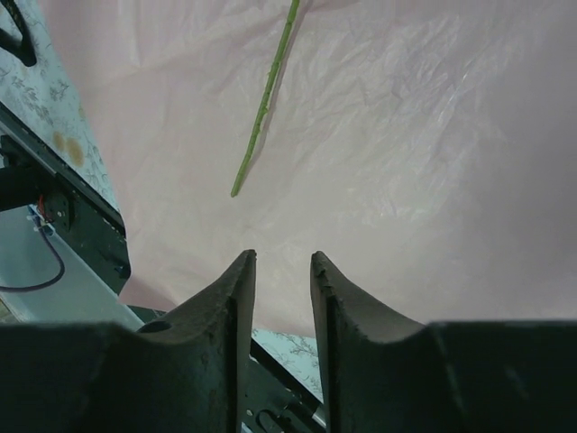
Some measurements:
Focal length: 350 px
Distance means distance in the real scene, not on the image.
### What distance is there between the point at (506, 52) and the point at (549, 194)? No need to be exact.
Measured in 3D, the distance from the point at (506, 52) to the point at (549, 194) is 8 cm.

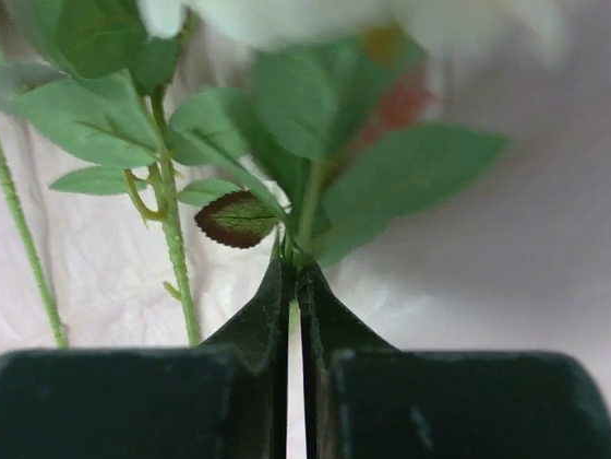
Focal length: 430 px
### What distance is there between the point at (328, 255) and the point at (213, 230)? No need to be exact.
Measured in 3D, the distance from the point at (328, 255) to the point at (213, 230) is 4 cm.

